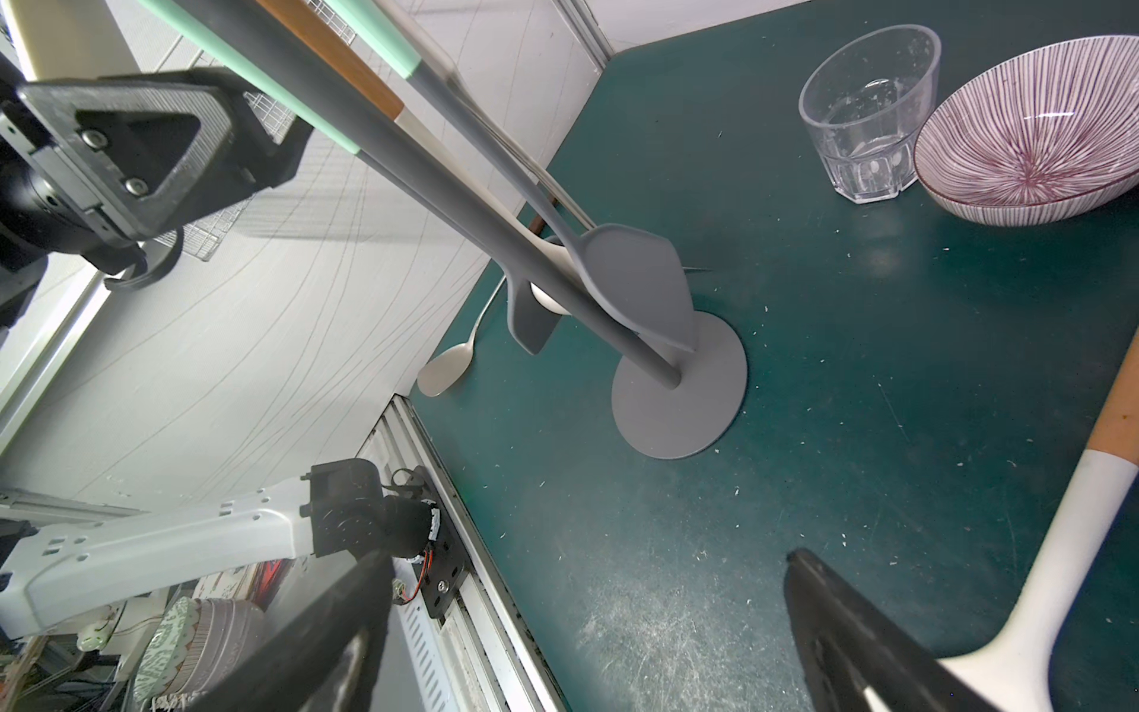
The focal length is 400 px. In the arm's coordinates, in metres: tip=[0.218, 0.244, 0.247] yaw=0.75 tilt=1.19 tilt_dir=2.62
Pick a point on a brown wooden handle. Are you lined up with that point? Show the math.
Brown wooden handle: at (365, 80)
Spot straight below the gripper: (812, 629)
Gap right in the picture ≈ -0.066 m
Gap up in the picture ≈ 0.183 m
Picture right, in the arm's axes = (cos(yaw), sin(yaw)) = (cos(0.75), sin(0.75)) = (0.732, 0.682)
Picture up, in the arm's axes = (-sin(yaw), cos(yaw)) = (-0.682, 0.732)
Move = gap right * picture right + gap up * picture up = -0.066 * (0.732, 0.682) + 0.183 * (-0.682, 0.732) = (-0.173, 0.089) m
Target = tip + move = (0.218, 0.244) + (-0.173, 0.089) = (0.045, 0.333) m
Length of the move = sqrt((-0.173)^2 + 0.089^2) = 0.195 m
Lined up (within 0.02 m)? 0.195 >= 0.02, so no
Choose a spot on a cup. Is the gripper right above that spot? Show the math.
Cup: at (868, 97)
Spot straight below the gripper: (812, 629)
Gap right in the picture ≈ 0.155 m
Gap up in the picture ≈ 0.326 m
Picture right, in the arm's axes = (cos(yaw), sin(yaw)) = (cos(0.75), sin(0.75)) = (0.732, 0.682)
Picture up, in the arm's axes = (-sin(yaw), cos(yaw)) = (-0.682, 0.732)
Move = gap right * picture right + gap up * picture up = 0.155 * (0.732, 0.682) + 0.326 * (-0.682, 0.732) = (-0.109, 0.344) m
Target = tip + move = (0.218, 0.244) + (-0.109, 0.344) = (0.109, 0.588) m
Length of the move = sqrt((-0.109)^2 + 0.344^2) = 0.361 m
Lined up (within 0.02 m)? 0.361 >= 0.02, so no
